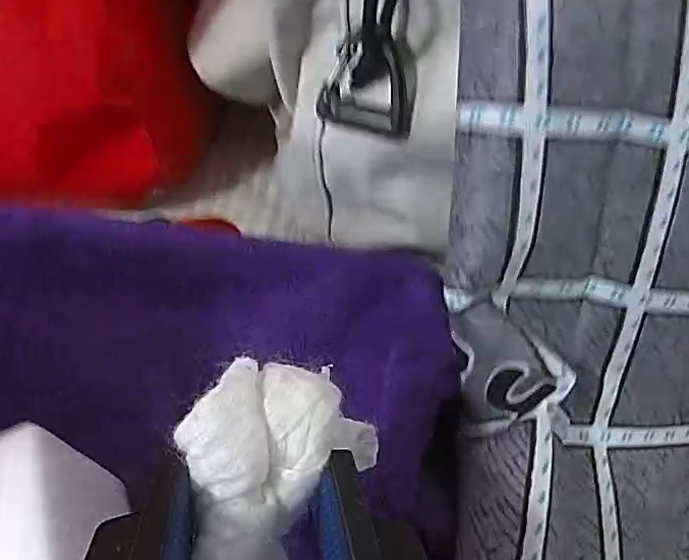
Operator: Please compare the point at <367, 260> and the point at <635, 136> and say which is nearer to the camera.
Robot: The point at <635, 136>.
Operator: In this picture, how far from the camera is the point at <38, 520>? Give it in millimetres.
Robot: Around 127 mm.
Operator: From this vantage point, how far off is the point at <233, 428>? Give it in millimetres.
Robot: Around 113 mm.
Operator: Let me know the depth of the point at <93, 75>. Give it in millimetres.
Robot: Around 213 mm.
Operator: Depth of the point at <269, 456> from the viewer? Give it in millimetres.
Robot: Around 112 mm.
